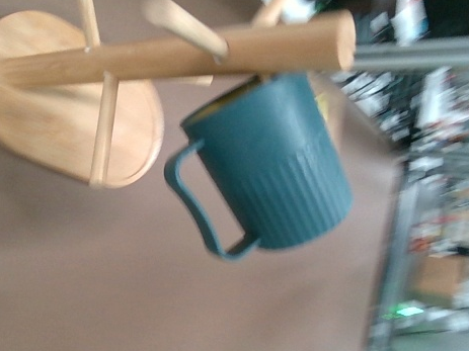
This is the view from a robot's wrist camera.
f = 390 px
The real width of the cup is roughly four inches.
The camera depth at the handle located at (250,241) is ten inches.
Going straight from the cup located at (261,143) to the handle located at (250,241) covers three inches.
